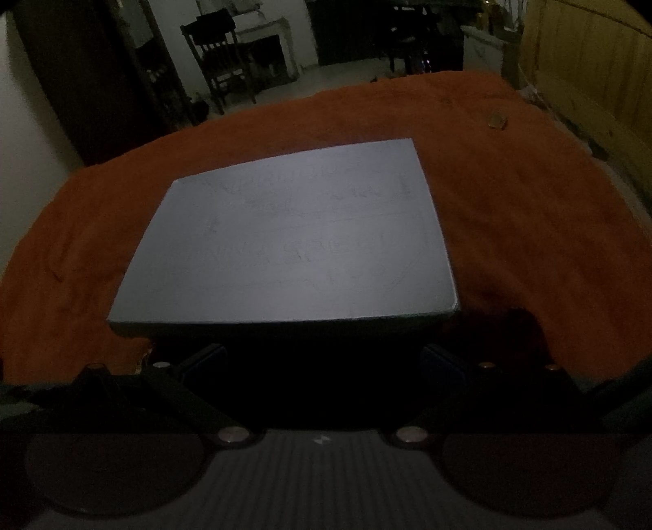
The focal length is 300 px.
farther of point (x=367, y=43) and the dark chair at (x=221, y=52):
Point (x=367, y=43)
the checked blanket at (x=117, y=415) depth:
Not in the image
